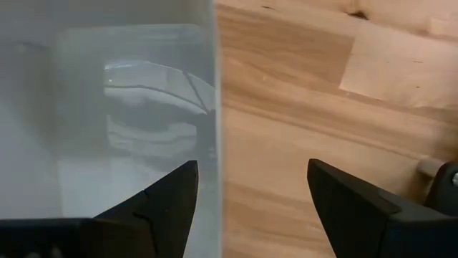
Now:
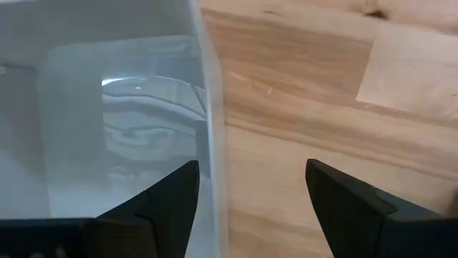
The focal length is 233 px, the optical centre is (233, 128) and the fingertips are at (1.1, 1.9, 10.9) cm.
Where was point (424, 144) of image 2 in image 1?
[393, 128]
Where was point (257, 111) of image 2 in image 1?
[253, 94]
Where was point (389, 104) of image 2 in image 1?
[366, 92]
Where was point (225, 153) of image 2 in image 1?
[224, 132]
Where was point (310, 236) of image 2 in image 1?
[296, 206]
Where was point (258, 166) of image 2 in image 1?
[253, 143]
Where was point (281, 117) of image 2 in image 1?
[273, 100]
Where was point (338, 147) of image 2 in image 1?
[322, 128]
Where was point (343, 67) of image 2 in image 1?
[328, 59]
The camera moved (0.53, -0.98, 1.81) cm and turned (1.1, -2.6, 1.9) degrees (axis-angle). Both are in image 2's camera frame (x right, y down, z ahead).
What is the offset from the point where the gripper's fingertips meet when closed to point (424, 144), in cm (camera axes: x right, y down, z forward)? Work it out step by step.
Match in image 1: (393, 128)
Lens distortion: small
Corrected for the turn = (393, 128) rotated by (-1.1, 2.6, -1.9) degrees = (409, 127)
Disparity in y = 127 - 144 = -17 px
Pixels from centre = 127 - 128 = -1 px
Depth = (focal length * move down - pixels from centre * move ahead) / disparity = (233 * (-0.98) - (-1) * 1.81) / (-17) = (-228.34 - (-1.81)) / (-17) = -226.53 / (-17) = 13.3 cm
Right of the camera: about 11.1 cm
Down from the camera: about 0.9 cm
From the fingertips = (right, down, depth) - fingertips = (11.1, 0.9, 13.3) - (1.1, 1.9, 10.9) = (10.0, -1.0, 2.4) cm
Between the fingers? no
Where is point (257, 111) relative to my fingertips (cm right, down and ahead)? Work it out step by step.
Match in image 1: (253, 94)
Lens distortion: small
Corrected for the turn = (253, 94) rotated by (-1.1, 2.6, -1.9) degrees = (263, 98)
Disparity in y = 98 - 111 = -13 px
Pixels from centre = 98 - 128 = -30 px
Depth = (focal length * move down - pixels from centre * move ahead) / disparity = (233 * (-0.98) - (-30) * 1.81) / (-13) = (-228.34 - (-54.3)) / (-13) = -174.04 / (-13) = 13.4 cm
Right of the camera = (x - centre x) * depth / focal length = (257 - 233) * 13.4 / 233 = 1.4 cm
Down from the camera = (y - centre y) * depth / focal length = (111 - 128) * 13.4 / 233 = -1.0 cm
From the fingertips = (right, down, depth) - fingertips = (1.4, -1.0, 13.4) - (1.1, 1.9, 10.9) = (0.3, -2.9, 2.5) cm
Between the fingers? no
